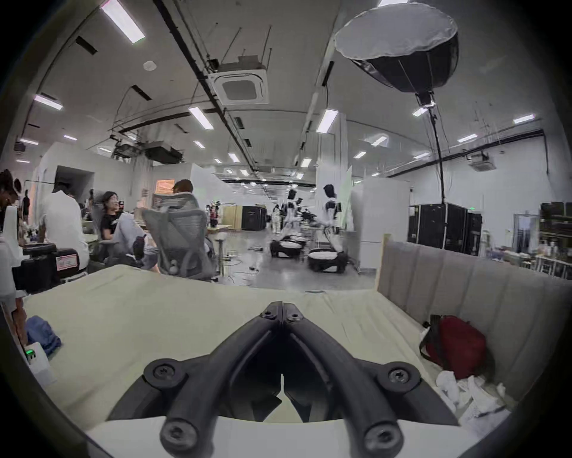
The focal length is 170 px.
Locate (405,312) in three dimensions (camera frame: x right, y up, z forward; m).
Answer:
(0.603, -0.418, 0.654)

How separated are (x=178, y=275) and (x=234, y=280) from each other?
1.250 metres

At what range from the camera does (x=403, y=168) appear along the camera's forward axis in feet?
20.029

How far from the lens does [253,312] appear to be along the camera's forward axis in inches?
27.66

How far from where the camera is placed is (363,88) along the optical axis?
3.456 meters

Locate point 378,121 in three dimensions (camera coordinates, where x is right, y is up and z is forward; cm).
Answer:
(349.5, 408.7, 497.7)

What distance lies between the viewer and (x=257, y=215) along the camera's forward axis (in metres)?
7.196

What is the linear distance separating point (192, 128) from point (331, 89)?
5.572 m

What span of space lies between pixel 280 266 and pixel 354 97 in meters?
5.366

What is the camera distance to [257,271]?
2652 mm

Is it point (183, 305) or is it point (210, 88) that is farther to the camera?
point (210, 88)

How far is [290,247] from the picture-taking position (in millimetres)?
3593

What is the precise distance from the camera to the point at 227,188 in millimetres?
7536

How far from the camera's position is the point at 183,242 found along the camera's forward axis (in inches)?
39.40

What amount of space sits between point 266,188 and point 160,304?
284.45 inches

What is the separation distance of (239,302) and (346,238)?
307.3 cm

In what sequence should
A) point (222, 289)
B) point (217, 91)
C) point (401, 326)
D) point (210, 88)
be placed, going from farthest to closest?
point (210, 88)
point (217, 91)
point (222, 289)
point (401, 326)

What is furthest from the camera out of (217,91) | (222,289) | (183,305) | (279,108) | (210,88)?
(279,108)

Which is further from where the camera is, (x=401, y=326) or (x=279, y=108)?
(x=279, y=108)

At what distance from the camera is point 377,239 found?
276.6 centimetres

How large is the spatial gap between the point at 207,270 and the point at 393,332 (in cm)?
122.5

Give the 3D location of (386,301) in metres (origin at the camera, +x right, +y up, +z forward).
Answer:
(0.570, -0.406, 0.796)

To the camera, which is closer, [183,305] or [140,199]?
[183,305]
